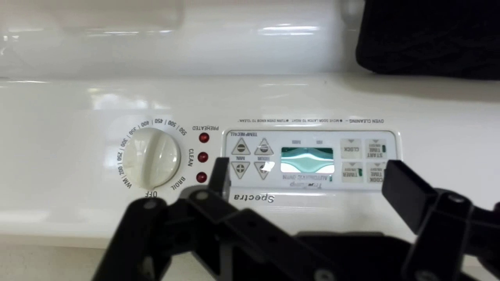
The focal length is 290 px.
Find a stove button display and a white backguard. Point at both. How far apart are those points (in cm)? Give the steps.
Stove button display: pixel (311, 160), depth: about 24.6 cm
White backguard: pixel (250, 101), depth: about 26.1 cm
Offset in the image plane: about 7.5 cm
Depth offset = 26.1 - 24.6 = 1.5 cm
Total distance = sqrt(offset in the image plane^2 + depth offset^2) = sqrt(7.5^2 + 1.5^2) = 7.6 cm
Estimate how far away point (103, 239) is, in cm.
25.0
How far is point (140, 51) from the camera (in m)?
0.359
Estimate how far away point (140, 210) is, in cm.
10.4
